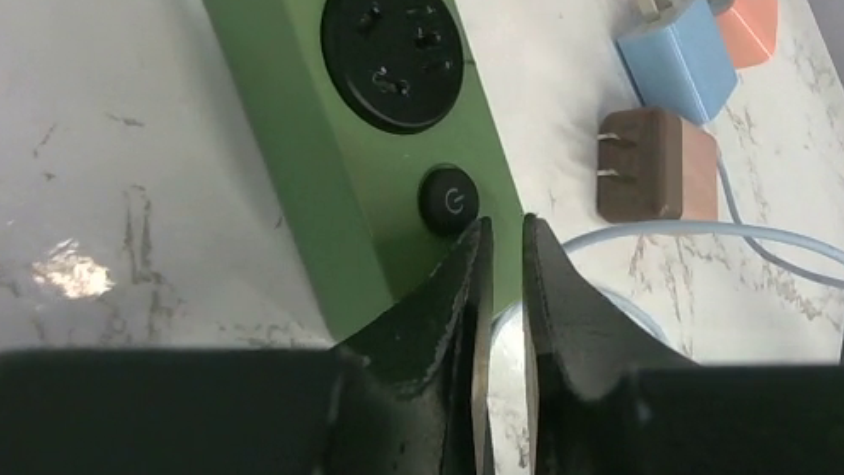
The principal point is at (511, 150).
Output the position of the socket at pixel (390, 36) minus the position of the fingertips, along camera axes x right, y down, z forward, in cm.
-2.4, -4.3, -0.9
